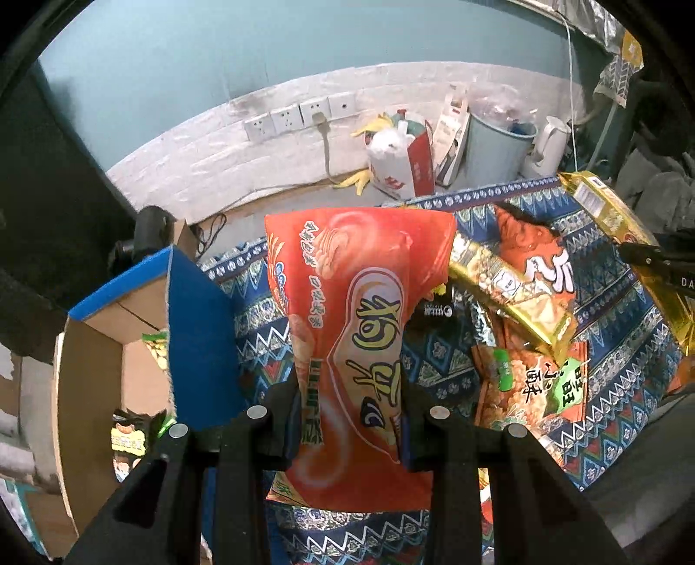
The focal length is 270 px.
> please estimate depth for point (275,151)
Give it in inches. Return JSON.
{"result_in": 28.9}
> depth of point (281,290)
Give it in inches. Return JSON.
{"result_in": 3.6}
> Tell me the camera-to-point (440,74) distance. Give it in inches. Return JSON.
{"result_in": 22.9}
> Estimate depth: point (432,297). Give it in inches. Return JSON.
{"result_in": 9.7}
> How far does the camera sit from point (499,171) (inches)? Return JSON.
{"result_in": 28.0}
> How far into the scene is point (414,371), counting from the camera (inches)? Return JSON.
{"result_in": 9.4}
